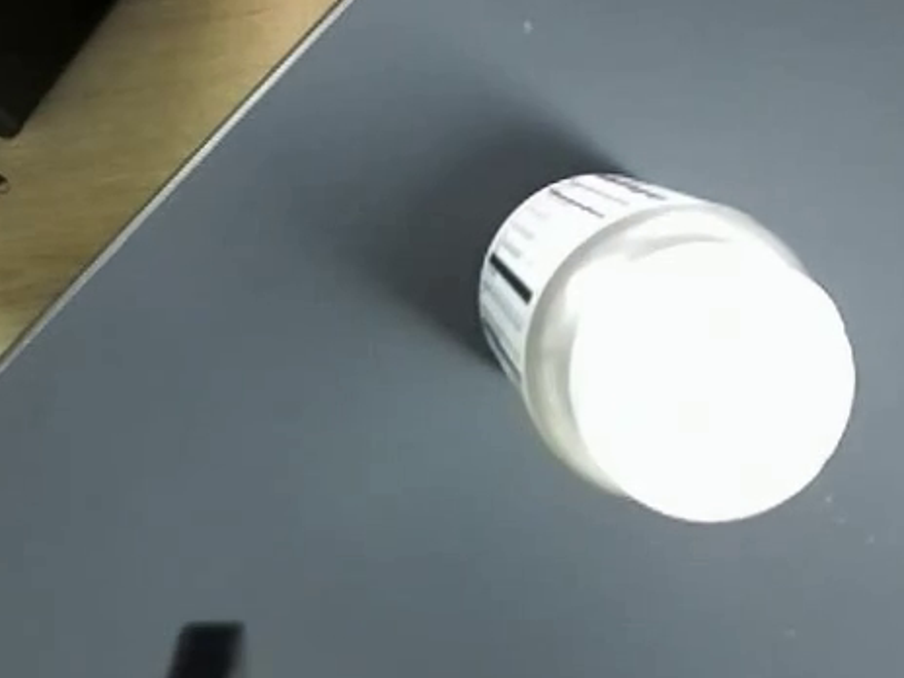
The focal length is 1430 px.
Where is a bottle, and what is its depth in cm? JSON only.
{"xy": [678, 365], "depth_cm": 21.1}
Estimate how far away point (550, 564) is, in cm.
33.6
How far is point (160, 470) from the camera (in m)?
0.326
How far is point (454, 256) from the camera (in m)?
0.314
